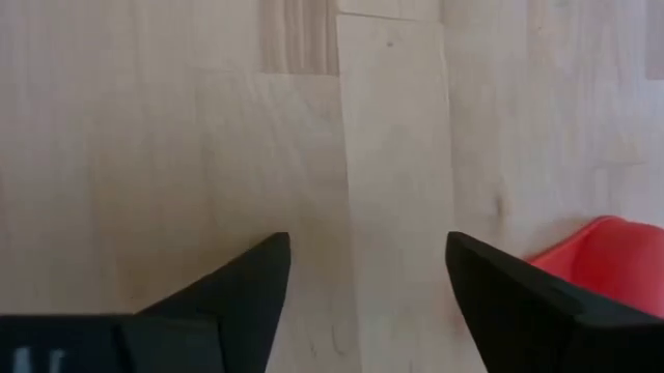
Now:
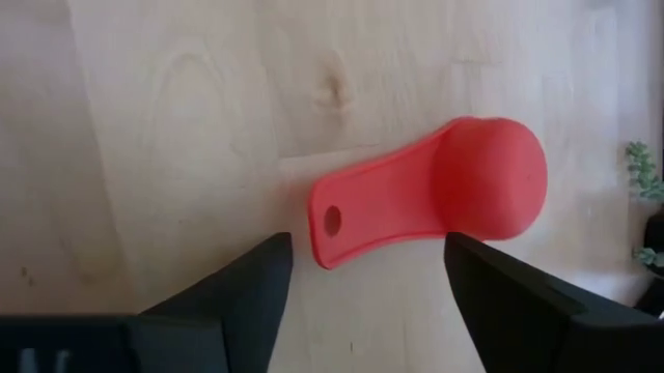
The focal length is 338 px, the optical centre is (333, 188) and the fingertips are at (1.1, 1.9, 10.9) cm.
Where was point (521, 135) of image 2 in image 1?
[660, 239]
